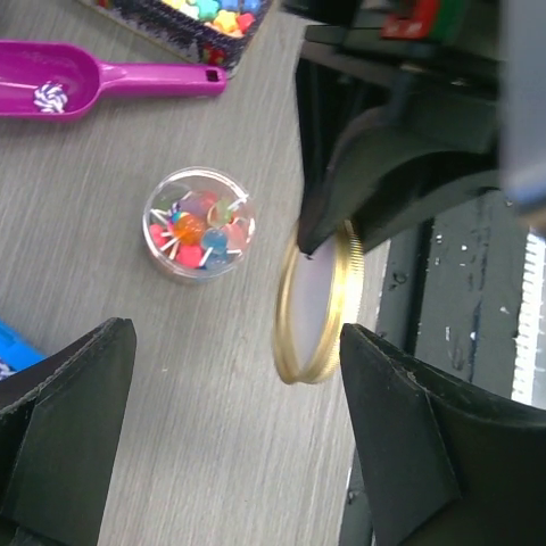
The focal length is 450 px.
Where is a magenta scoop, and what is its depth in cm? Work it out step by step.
Location: (2, 79)
Edge pixels: (73, 119), (77, 48)
Span in the image = √((77 - 73)² + (119 - 48)²) = 71 px
Real span ≈ 5.7 cm
Depth = focal length × real span / span in the image = 450 × 5.7 / 71 = 36.1 cm
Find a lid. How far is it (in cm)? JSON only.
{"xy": [321, 284], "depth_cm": 18.2}
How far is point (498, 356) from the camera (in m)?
0.42
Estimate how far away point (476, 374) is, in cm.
41.7
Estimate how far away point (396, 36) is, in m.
0.09
